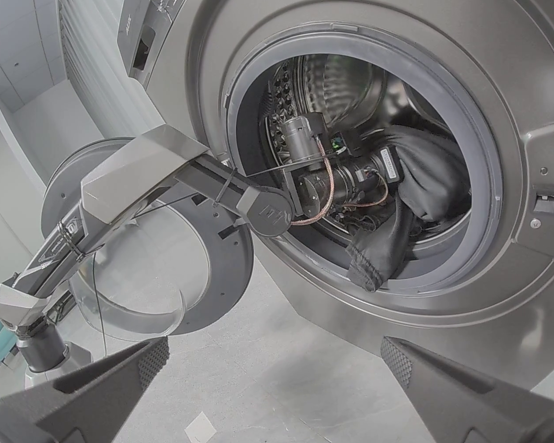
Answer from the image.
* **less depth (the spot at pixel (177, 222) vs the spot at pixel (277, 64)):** The spot at pixel (277, 64)
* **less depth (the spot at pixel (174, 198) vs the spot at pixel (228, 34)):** The spot at pixel (228, 34)
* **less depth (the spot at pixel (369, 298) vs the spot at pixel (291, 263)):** The spot at pixel (369, 298)
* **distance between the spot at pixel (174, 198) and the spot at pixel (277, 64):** 26.3 cm
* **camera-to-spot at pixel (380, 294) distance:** 30.7 cm
